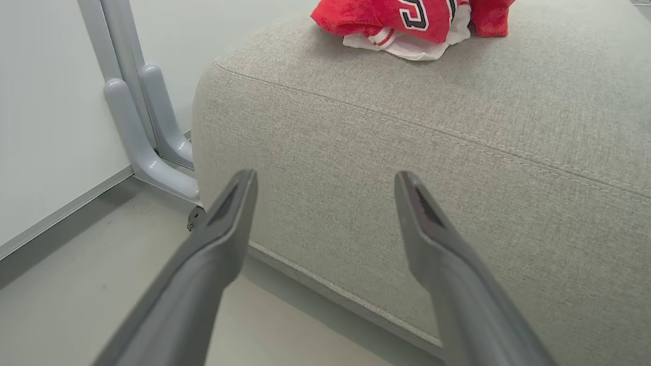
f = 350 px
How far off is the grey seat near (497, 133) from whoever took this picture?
Its depth is about 0.266 m.
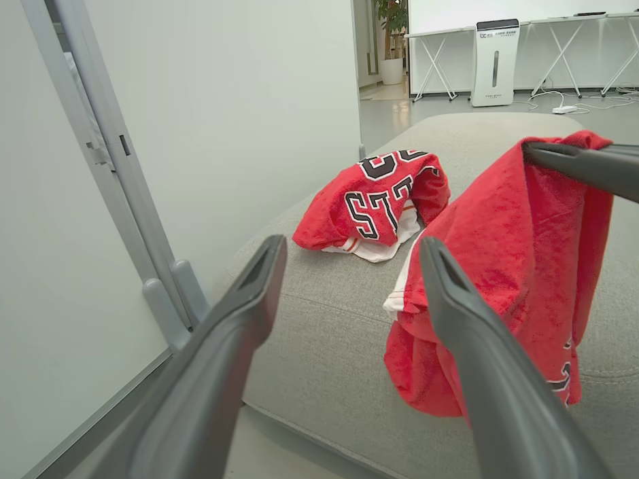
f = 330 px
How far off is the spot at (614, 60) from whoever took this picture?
Its depth is about 2.702 m.
